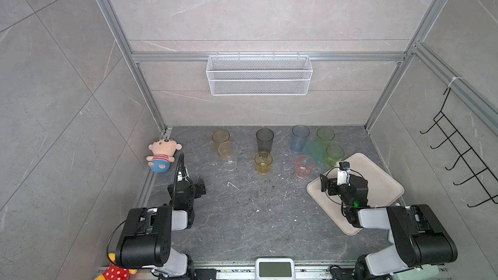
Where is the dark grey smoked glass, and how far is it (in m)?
(264, 136), 1.002 m
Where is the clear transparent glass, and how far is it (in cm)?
(227, 150), 102.8 cm
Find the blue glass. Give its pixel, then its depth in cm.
(300, 133), 102.3 cm
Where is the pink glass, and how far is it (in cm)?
(303, 165), 106.1 cm
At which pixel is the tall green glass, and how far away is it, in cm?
(326, 137), 100.3 cm
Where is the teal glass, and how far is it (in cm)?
(315, 149), 104.8 cm
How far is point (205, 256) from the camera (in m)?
0.806
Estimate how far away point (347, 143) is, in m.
1.165
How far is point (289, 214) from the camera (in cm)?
90.8
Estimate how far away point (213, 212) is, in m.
0.914
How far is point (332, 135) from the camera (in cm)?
101.9
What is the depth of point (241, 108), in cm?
118.6
